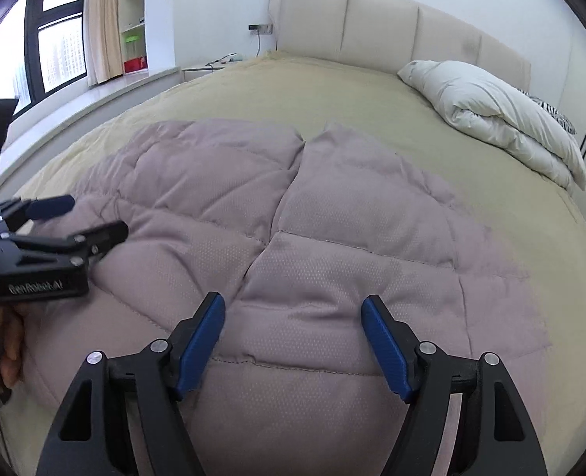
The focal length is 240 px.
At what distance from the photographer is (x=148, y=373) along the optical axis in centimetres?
5.4

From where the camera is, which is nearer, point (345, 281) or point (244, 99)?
point (345, 281)

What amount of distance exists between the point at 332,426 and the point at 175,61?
2.20 metres

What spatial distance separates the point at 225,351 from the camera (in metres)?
0.10

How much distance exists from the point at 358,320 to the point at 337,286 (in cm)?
2.0

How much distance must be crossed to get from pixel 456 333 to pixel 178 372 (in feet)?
0.48

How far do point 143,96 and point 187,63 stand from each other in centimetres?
53.4

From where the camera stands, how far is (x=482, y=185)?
15.93 inches

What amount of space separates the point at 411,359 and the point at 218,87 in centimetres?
85.5

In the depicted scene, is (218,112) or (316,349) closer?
(316,349)

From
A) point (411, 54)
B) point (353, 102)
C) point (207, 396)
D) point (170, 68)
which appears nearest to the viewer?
point (207, 396)

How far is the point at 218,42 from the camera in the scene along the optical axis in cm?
132.6

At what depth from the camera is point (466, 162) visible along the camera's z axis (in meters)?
0.47

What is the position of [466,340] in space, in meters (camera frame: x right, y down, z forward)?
(0.107, 0.063, 0.110)

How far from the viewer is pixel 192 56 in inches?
56.08

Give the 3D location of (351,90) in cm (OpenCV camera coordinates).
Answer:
(21.6, -54.6, 74.8)

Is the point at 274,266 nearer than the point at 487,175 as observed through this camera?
Yes

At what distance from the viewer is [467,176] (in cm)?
41.7

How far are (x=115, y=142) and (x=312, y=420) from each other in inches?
22.53

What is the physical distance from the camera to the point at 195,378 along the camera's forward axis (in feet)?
0.22

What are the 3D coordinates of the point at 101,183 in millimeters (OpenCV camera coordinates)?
(-232, -66, 217)

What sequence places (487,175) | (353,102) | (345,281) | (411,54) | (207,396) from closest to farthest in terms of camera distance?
(207,396), (345,281), (487,175), (353,102), (411,54)

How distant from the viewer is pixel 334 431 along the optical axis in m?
0.08
